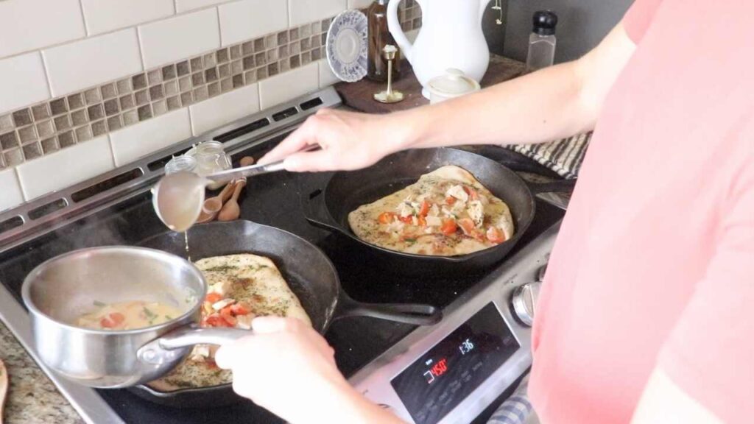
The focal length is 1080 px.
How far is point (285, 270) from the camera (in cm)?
139.5
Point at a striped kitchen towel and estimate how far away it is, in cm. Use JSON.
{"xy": [558, 154], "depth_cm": 161.1}
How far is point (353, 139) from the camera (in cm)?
125.0
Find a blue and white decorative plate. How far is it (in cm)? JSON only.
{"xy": [347, 46], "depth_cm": 174.1}
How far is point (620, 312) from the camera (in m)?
1.03
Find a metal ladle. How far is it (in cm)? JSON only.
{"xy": [191, 191], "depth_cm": 127.6}
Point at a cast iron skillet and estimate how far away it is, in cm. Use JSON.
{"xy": [297, 277], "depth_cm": 138.6}
